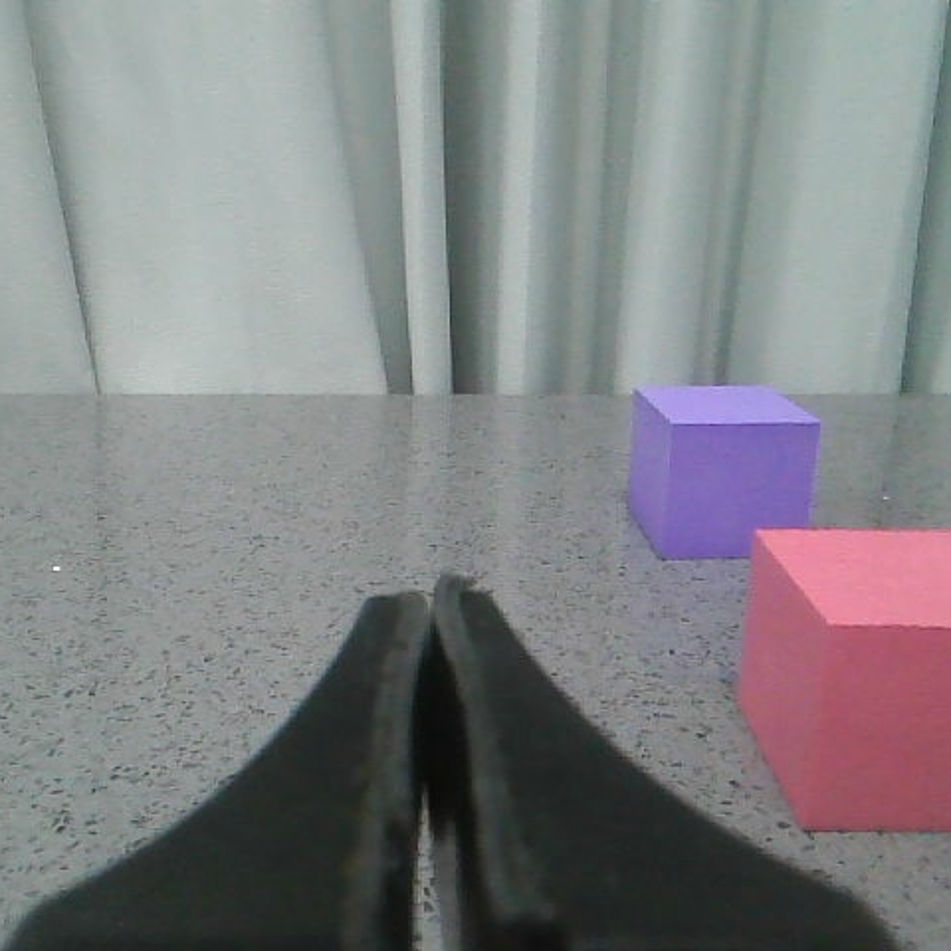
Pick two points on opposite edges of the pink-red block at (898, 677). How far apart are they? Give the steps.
Actual size ≈ 8.2 cm
Opposite edges: (896, 828), (900, 531)
Size in the image = √((900 − 896)² + (828 − 531)²) = 297 px
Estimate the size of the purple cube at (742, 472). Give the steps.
Actual size ≈ 8.1 cm
Opposite edges: (631, 472), (815, 472)
Size in the image = 815 − 631 = 184 px
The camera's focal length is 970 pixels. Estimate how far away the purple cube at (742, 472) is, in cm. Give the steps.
Distance from the camera = focal length × actual size ÷ size in the image = 970 × 8.1 ÷ 184 = 42.7 cm
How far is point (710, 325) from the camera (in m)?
0.70
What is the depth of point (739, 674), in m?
0.30
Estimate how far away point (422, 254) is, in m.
0.65
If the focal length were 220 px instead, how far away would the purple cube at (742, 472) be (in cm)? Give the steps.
Distance from the camera = focal length × actual size ÷ size in the image = 220 × 8.1 ÷ 184 = 9.7 cm
